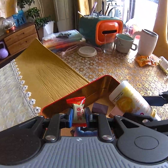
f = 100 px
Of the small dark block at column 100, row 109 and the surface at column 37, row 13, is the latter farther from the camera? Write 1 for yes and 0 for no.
1
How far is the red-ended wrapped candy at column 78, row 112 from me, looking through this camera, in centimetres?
13.7 cm
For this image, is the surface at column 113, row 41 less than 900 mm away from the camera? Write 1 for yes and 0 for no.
1
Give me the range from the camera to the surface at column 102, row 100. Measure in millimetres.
252 mm
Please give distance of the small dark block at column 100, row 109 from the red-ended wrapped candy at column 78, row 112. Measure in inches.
3.4 in
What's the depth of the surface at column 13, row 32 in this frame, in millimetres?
923 mm
